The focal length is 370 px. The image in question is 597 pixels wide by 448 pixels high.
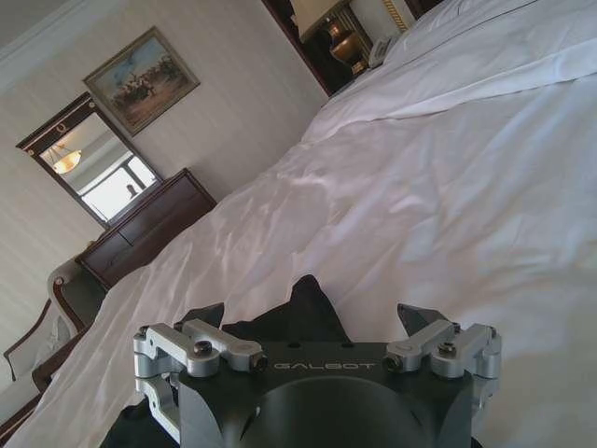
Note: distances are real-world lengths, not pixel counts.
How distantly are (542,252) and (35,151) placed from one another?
377.8 centimetres

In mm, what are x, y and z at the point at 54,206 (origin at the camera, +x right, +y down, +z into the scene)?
(-2140, -185, 3236)

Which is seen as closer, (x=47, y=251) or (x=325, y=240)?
(x=325, y=240)

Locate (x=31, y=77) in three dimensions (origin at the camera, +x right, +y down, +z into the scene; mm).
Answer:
(-2220, -1270, 3055)

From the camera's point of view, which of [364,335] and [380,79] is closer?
[364,335]

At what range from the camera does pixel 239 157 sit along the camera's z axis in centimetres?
359.5

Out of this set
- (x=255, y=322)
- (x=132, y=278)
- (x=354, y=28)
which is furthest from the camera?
(x=354, y=28)

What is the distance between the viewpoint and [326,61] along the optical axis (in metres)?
3.50

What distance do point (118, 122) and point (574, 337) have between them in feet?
12.02

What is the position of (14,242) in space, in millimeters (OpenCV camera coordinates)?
(-2469, 129, 3195)

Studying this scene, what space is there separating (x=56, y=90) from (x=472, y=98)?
358.8cm

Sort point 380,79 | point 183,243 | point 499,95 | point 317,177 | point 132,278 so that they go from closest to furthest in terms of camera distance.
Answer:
point 499,95 < point 317,177 < point 380,79 < point 183,243 < point 132,278

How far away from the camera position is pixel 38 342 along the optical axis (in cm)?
317.7

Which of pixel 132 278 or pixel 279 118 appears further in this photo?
pixel 279 118

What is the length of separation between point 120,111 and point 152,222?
109.7 centimetres

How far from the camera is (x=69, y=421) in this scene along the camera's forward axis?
24.87 inches

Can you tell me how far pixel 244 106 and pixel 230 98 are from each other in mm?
151

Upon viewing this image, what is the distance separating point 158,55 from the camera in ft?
10.74

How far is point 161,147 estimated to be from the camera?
340.5 centimetres

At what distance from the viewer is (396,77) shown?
0.90 meters

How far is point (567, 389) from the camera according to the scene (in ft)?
0.64

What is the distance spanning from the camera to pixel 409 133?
2.162ft

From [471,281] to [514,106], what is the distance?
0.961ft
